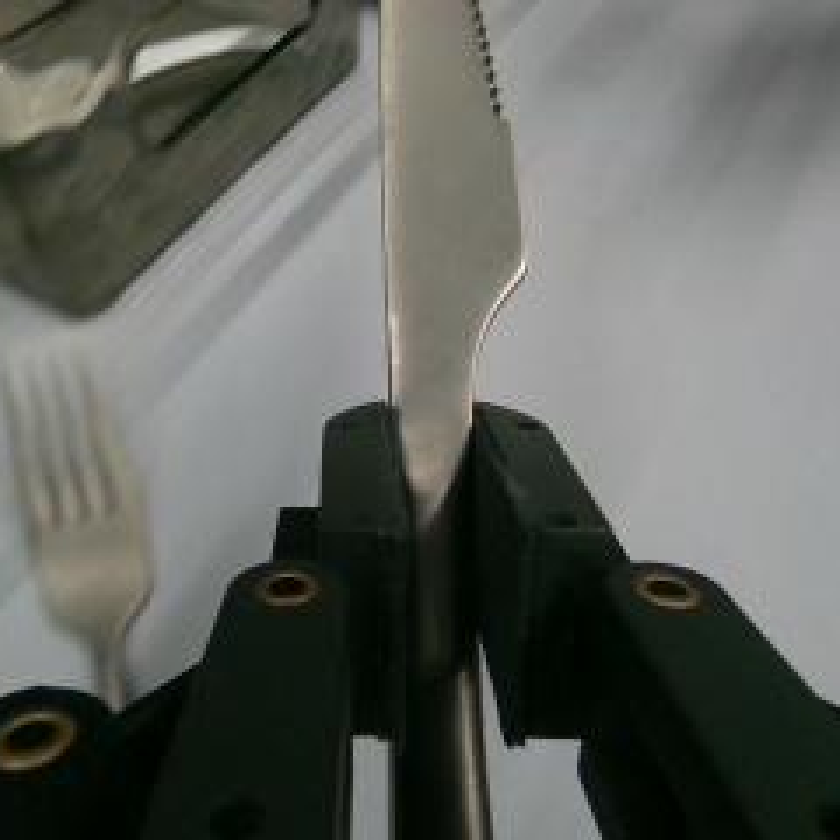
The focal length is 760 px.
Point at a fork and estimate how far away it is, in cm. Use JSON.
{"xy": [78, 516], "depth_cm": 17.2}
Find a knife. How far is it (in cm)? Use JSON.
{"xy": [453, 264], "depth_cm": 9.8}
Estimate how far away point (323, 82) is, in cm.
25.4
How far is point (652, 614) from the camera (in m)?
0.063
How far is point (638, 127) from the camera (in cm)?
25.6
